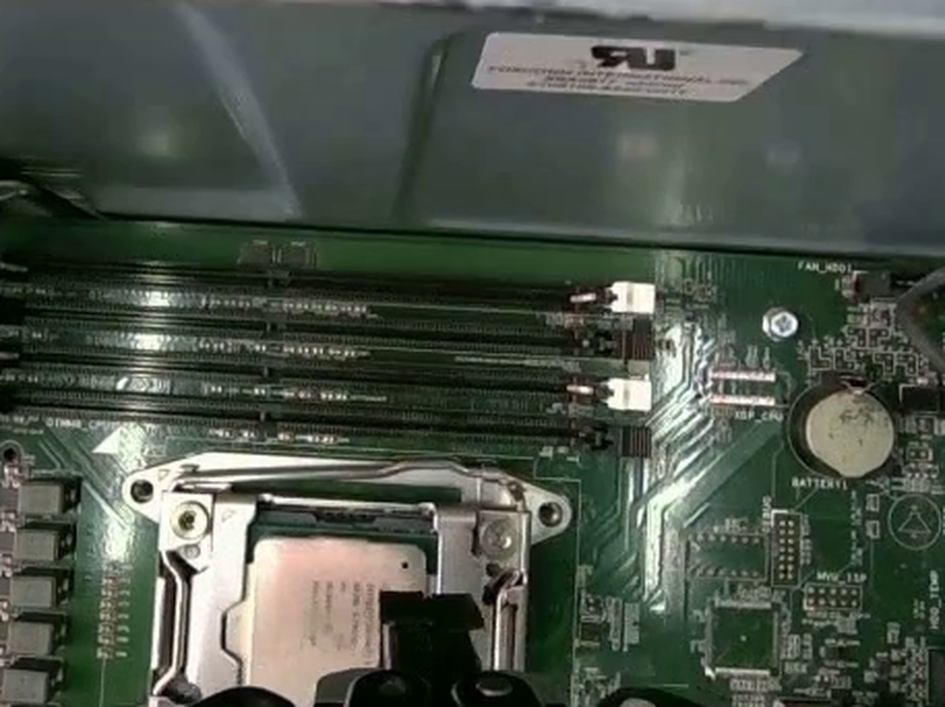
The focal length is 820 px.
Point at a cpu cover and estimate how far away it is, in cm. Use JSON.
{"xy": [203, 592], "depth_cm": 18.2}
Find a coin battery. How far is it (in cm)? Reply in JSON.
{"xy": [840, 433], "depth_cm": 18.4}
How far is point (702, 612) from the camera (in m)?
0.19
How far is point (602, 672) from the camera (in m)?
0.19
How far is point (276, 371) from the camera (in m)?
0.19
